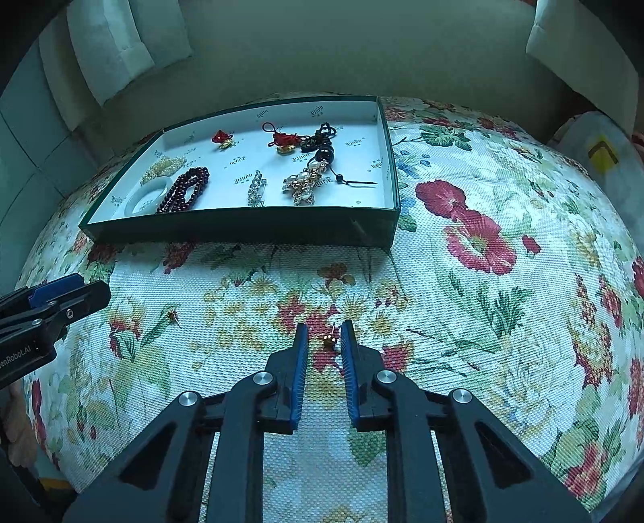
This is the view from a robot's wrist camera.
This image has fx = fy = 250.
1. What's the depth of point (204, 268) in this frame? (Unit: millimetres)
162 mm.
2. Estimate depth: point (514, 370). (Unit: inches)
4.1 in.
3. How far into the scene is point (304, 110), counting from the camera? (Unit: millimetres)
263 mm.
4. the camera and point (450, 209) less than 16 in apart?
Yes.
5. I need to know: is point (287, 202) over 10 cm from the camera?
Yes.
